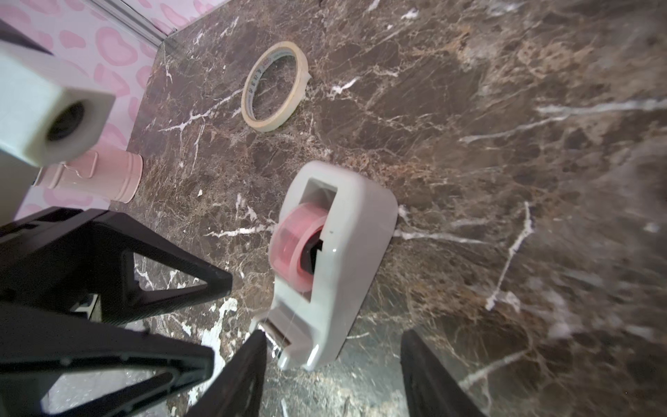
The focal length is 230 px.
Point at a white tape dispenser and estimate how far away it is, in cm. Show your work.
Position in the image: (339, 213)
Edge pixels: (277, 356), (357, 173)
Size in the image = √((357 - 277)² + (356 - 173)²) = 200 px
Physical size ≈ 10.7 cm
Depth = focal length × physical size / size in the image = 230 × 10.7 / 200 = 12.3 cm
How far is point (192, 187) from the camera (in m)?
0.316
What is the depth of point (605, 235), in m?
0.103
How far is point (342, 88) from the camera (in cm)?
20.4
